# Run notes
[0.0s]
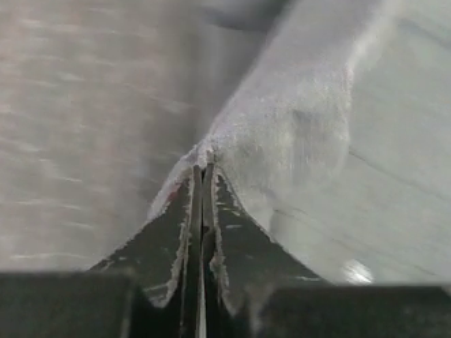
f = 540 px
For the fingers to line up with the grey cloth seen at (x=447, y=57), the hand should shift 13 cm right.
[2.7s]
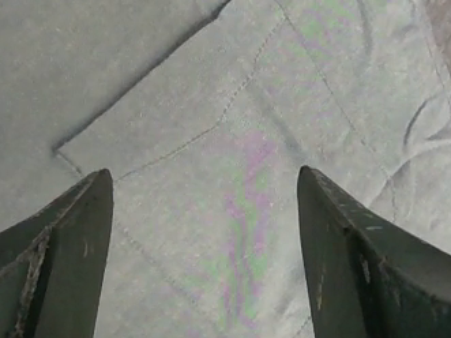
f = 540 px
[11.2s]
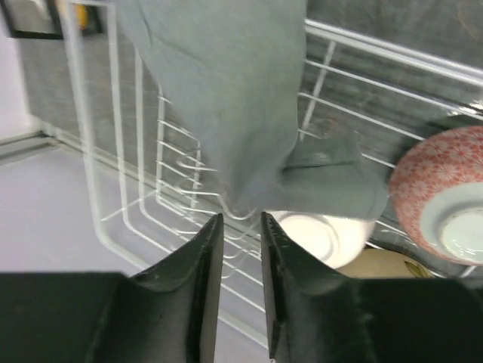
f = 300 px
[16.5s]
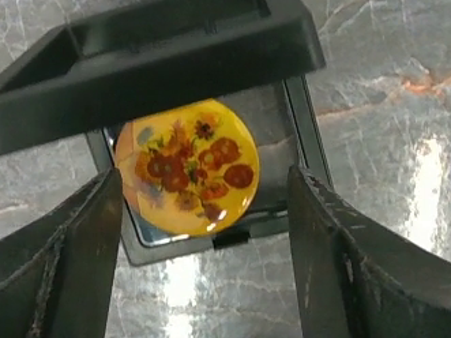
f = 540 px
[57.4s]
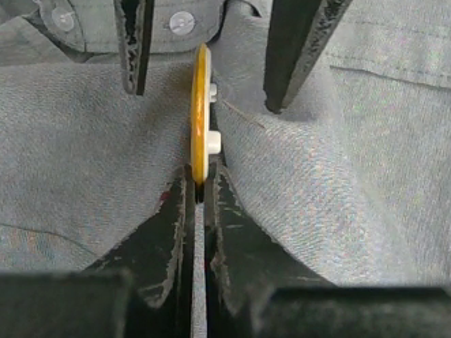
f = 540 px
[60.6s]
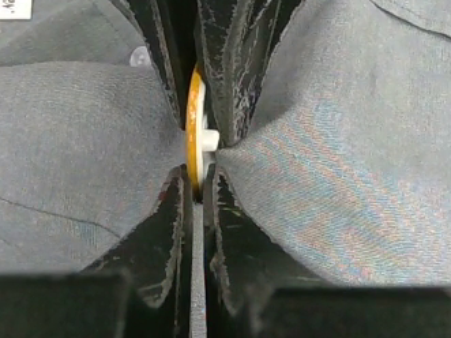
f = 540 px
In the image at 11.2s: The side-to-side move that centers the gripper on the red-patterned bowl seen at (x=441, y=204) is 14 cm right.
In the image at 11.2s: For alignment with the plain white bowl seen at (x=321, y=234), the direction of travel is right.
